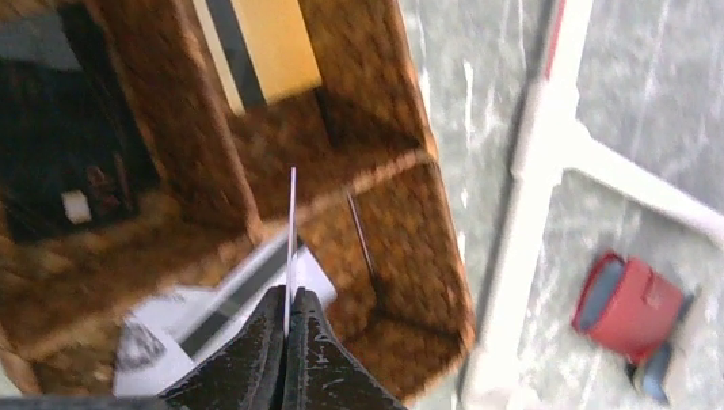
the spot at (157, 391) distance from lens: 27.1 centimeters
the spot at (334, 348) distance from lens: 10.1 centimeters
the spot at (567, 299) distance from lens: 49.2 centimeters
